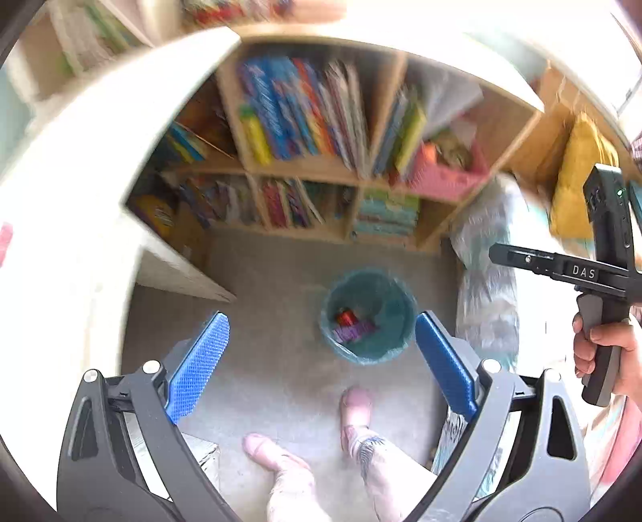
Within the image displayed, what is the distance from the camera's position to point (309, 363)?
78.4cm

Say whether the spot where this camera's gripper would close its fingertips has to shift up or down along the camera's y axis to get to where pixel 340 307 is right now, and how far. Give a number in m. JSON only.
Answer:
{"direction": "down", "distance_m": 0.145}

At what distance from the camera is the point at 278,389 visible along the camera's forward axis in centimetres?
74.1

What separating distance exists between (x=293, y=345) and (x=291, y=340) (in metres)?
0.02

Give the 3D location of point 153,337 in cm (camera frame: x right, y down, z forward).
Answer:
(-66.0, 33.8, 75.5)

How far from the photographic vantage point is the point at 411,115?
0.40 meters

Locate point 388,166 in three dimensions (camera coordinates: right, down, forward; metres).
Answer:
(0.158, -0.202, 0.553)

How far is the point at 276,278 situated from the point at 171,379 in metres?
0.84

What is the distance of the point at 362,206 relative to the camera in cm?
71.7

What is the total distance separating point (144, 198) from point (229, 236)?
1.361ft

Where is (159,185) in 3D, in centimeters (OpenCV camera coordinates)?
(-50.2, -20.2, 62.1)

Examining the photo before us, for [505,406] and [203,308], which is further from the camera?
[203,308]

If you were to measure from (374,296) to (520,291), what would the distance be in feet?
1.38

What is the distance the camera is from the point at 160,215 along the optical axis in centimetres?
58.0

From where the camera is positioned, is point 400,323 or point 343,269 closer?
point 400,323

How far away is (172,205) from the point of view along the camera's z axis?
2.074 feet

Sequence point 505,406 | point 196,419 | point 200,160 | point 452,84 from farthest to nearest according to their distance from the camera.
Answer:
point 196,419 → point 200,160 → point 452,84 → point 505,406

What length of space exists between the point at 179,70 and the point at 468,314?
0.86 m

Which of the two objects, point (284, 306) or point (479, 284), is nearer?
point (479, 284)

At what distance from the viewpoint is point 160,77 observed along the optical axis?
0.638 feet

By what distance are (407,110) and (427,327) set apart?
44.0 cm

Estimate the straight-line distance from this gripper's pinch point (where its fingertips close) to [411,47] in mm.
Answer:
367

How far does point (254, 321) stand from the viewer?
2.705ft

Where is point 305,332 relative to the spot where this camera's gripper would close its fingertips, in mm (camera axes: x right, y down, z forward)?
(-58, 247, 693)

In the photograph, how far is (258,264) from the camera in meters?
0.90

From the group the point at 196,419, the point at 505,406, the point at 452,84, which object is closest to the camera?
the point at 505,406

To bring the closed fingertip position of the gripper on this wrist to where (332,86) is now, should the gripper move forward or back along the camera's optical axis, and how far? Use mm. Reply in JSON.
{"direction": "forward", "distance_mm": 236}
